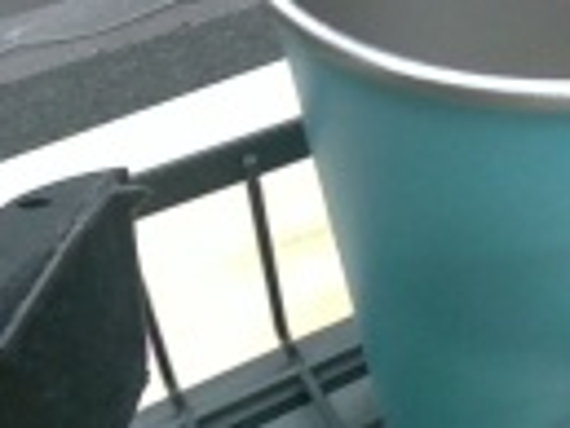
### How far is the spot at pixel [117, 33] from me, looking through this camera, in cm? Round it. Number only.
165

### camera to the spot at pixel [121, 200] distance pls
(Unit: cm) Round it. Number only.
10

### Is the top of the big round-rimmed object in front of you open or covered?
Open

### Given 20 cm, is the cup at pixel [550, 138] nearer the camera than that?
yes

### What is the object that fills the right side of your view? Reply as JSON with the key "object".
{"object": "cup"}

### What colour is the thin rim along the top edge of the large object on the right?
Silvery white

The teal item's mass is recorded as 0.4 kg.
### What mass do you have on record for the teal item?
The teal item's recorded mass is 0.4 kg.

